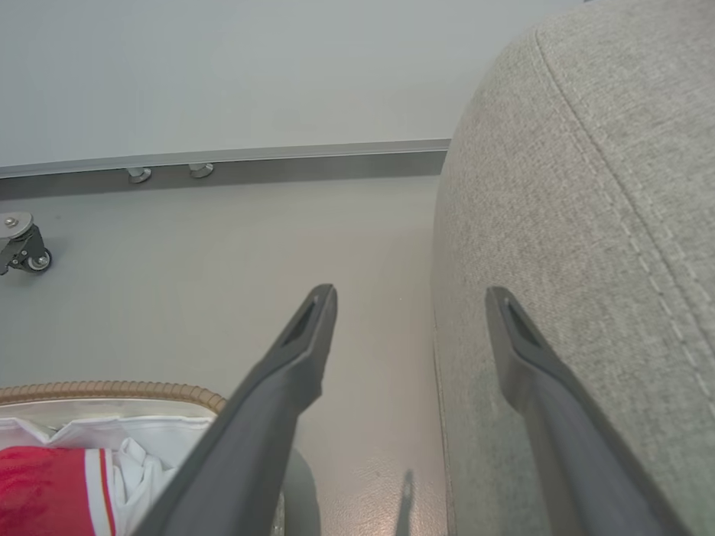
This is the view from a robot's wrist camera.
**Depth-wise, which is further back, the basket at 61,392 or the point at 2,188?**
The point at 2,188 is the farther one.

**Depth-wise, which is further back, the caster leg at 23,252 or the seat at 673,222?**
The caster leg is the farther one.

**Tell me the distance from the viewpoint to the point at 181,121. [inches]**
Roughly 21.0in from the viewpoint.

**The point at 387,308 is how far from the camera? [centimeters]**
Its depth is about 45.8cm.

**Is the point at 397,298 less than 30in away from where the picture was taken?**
yep

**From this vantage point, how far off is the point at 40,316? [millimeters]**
521mm or so.

